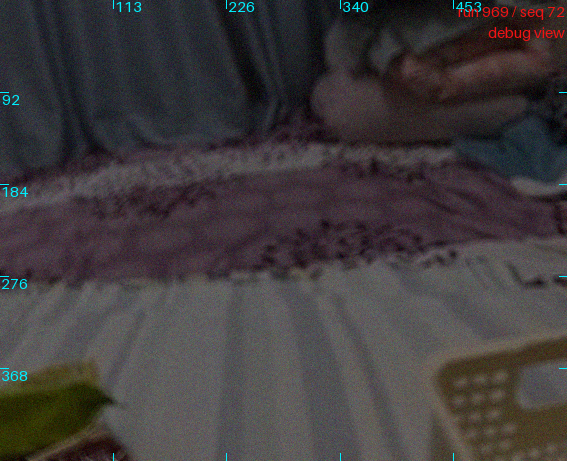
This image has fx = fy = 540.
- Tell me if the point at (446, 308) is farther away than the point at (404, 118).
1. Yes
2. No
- 2.
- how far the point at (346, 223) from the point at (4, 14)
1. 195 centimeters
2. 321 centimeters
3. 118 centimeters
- 3.
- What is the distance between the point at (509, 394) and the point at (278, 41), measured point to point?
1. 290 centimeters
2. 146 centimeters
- 2.
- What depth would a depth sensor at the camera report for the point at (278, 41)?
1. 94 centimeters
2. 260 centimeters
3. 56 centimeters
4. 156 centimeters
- 4.
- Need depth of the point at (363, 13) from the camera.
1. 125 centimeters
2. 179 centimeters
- 1.
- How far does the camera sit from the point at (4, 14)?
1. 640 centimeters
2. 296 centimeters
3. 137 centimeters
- 3.
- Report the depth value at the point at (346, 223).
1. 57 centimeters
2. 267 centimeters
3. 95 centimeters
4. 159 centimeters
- 3.
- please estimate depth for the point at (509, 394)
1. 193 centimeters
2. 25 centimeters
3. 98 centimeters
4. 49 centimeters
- 2.
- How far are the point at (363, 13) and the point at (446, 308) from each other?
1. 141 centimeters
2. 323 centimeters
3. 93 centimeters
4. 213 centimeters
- 3.
